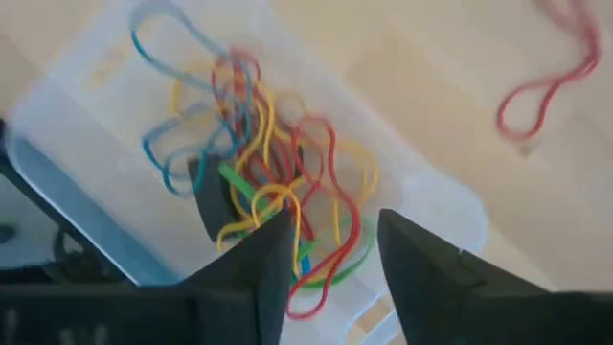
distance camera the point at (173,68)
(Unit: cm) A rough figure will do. ~22 cm
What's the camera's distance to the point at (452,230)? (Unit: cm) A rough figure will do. ~22 cm
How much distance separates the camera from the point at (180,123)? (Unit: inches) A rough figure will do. ~9 in
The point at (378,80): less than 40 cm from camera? Yes
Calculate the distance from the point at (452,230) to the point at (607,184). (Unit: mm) ~108 mm
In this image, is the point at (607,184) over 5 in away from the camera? Yes
